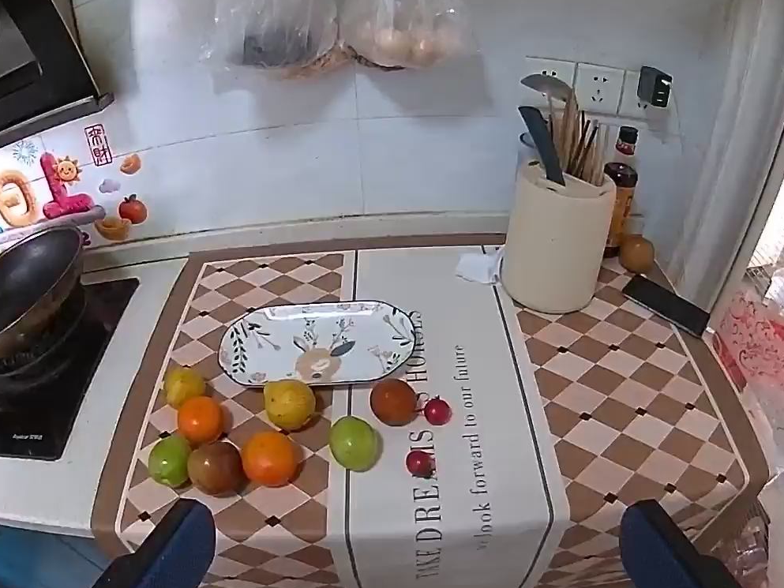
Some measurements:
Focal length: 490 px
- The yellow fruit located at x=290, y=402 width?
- Around 63 mm, I'd say.
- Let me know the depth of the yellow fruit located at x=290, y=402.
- 561 mm.
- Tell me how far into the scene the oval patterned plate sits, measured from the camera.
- The camera is 686 mm from the oval patterned plate.
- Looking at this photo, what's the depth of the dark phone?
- It's roughly 775 mm from the lens.
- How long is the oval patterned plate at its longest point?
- About 279 mm.
